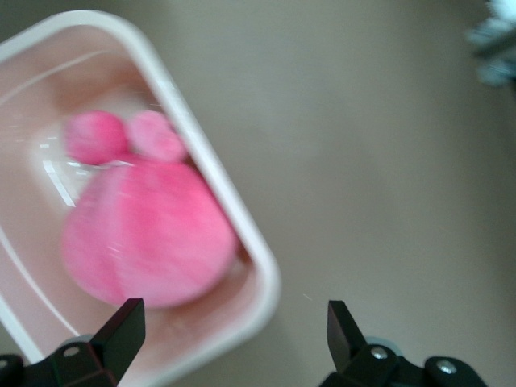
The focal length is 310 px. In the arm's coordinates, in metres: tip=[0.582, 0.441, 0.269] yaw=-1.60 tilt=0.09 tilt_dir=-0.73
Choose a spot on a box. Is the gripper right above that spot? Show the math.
Box: at (81, 60)
Going straight down, the gripper lands at: (238, 243)
Offset right in the image: about -0.169 m
Offset up in the image: about 0.201 m
Image right, in the arm's axes = (cos(yaw), sin(yaw)) = (cos(-1.60), sin(-1.60)) = (-0.029, -1.000)
Image up, in the arm's axes = (-sin(yaw), cos(yaw)) = (1.000, -0.029)
Move = offset right * image right + offset up * image up = -0.169 * (-0.029, -1.000) + 0.201 * (1.000, -0.029) = (0.206, 0.163) m
Target = tip + move = (0.582, 0.441) + (0.206, 0.163) = (0.788, 0.604) m
Length of the move = sqrt(0.206^2 + 0.163^2) = 0.263 m
Lined up (within 0.02 m)? 0.263 >= 0.02, so no
